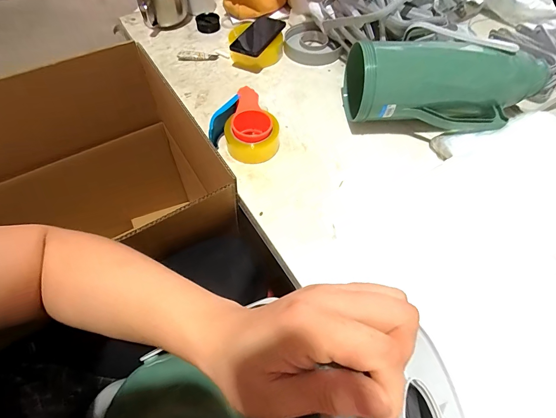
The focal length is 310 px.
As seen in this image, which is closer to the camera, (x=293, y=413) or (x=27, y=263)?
(x=293, y=413)

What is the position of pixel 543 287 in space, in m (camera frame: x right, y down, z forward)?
(0.372, 0.110, 0.463)

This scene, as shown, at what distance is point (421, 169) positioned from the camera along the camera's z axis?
0.596m

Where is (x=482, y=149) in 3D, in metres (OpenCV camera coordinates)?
(0.375, -0.110, 0.592)

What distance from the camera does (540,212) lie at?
515 mm

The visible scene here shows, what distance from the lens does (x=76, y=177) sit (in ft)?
2.910

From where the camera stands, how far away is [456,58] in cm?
58.3

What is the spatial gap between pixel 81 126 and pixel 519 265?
1.066 meters

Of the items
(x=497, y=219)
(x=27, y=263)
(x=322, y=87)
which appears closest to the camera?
(x=27, y=263)

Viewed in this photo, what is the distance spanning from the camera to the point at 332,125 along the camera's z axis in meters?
0.684

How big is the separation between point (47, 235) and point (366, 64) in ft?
1.850

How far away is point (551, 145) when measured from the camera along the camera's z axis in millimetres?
568

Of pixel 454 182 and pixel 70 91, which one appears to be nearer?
pixel 454 182

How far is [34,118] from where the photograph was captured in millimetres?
819

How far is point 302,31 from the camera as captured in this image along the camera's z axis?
2.783 ft

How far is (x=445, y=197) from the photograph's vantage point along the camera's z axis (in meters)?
0.553

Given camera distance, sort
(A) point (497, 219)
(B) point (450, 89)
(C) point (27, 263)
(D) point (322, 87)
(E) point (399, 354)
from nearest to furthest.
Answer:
(E) point (399, 354) → (C) point (27, 263) → (A) point (497, 219) → (B) point (450, 89) → (D) point (322, 87)

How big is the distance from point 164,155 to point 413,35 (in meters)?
0.740

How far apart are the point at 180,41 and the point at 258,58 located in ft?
0.827

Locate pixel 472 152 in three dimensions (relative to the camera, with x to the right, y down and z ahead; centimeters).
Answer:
(35.8, -10.5, 59.2)

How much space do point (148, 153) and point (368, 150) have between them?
65.8 centimetres

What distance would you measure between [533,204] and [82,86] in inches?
39.63

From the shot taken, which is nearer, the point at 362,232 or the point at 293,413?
the point at 293,413
